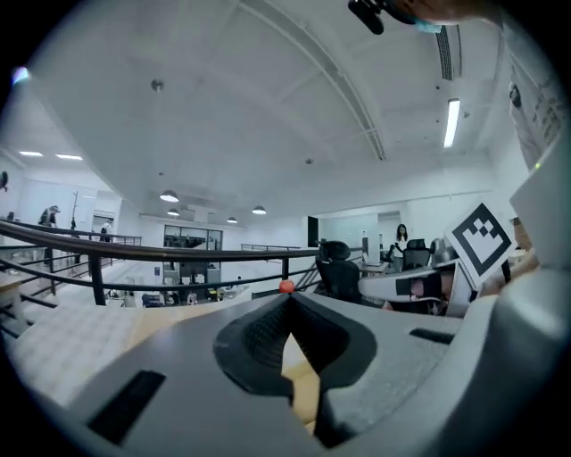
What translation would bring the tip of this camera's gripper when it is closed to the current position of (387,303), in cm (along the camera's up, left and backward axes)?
(-5.7, -13.6, -4.2)

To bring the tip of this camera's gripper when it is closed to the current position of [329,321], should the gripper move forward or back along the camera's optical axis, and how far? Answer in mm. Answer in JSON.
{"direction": "back", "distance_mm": 44}

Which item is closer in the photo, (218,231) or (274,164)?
(274,164)

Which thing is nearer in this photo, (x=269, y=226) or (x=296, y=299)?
(x=296, y=299)

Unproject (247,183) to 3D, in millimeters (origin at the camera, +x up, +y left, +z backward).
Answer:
(1632, 1476, -4781)

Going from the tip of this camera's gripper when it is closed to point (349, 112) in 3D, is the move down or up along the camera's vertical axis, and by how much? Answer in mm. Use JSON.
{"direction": "up", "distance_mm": 2436}

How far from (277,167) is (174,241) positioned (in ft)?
19.101

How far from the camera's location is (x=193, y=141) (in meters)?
2.611

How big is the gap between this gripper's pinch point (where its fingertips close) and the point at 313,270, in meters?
1.624

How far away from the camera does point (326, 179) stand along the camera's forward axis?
430.9 cm

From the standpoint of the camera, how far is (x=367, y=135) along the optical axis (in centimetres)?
245.8

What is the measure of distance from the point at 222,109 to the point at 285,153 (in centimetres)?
197.6

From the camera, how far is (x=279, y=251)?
125.9cm

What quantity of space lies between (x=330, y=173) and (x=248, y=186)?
9.972 feet

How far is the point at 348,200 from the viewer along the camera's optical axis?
389.5 centimetres

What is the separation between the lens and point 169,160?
9.508 ft

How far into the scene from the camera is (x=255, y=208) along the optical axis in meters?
4.984

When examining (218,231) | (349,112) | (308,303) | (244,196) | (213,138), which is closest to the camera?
(308,303)

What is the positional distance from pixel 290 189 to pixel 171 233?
5.908 metres

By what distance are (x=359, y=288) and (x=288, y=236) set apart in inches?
216.89

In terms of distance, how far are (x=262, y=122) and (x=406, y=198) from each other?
403.2 centimetres

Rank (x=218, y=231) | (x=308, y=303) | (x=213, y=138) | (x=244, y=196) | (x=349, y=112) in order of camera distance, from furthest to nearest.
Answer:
(x=218, y=231)
(x=244, y=196)
(x=213, y=138)
(x=349, y=112)
(x=308, y=303)

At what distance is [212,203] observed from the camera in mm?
5802

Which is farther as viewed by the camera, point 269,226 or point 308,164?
point 269,226

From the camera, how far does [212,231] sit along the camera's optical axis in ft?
21.399

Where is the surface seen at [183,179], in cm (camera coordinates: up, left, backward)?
(165.8, 363.0, -389.7)

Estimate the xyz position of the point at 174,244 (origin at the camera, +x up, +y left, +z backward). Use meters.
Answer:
(-0.805, 5.360, -5.302)
